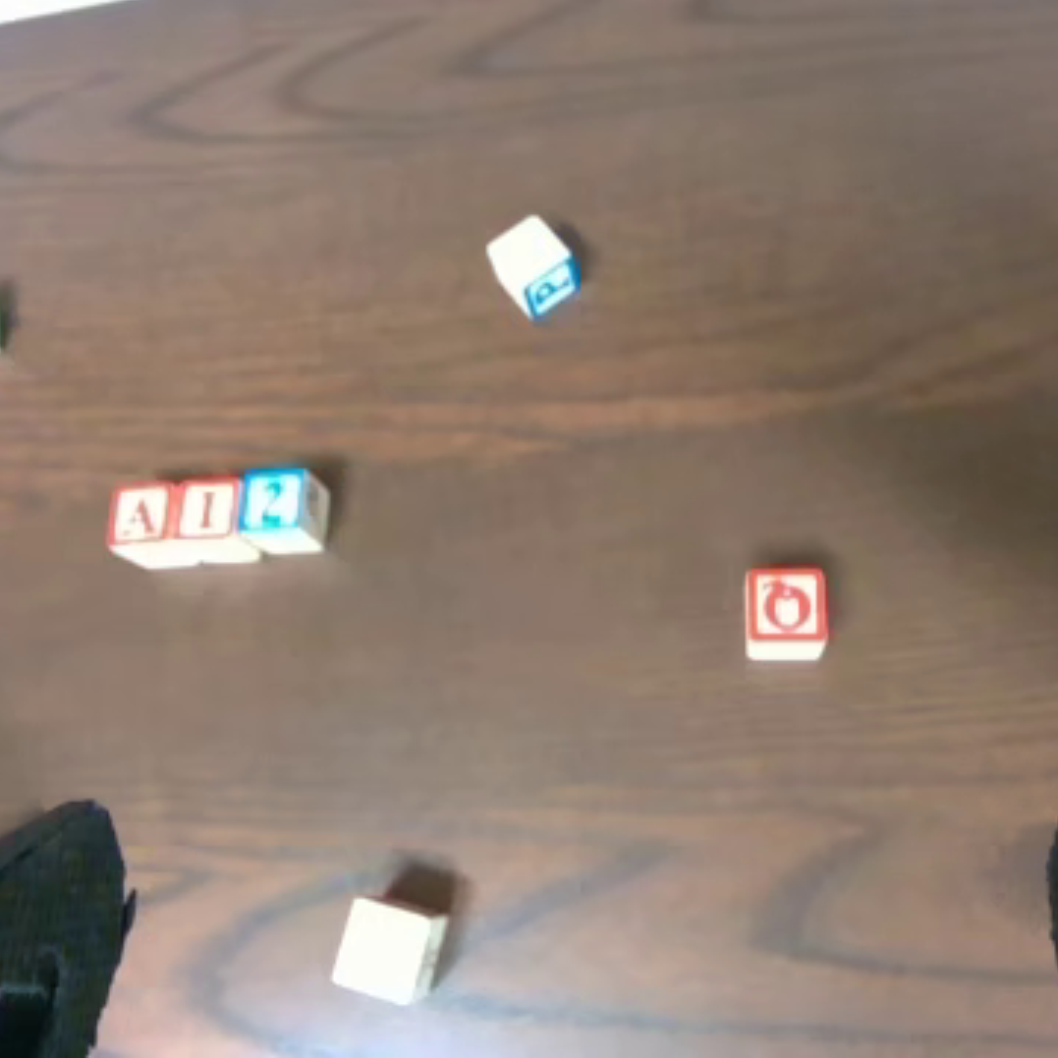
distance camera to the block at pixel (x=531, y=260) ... 45.1 cm
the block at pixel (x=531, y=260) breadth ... 3.5 cm
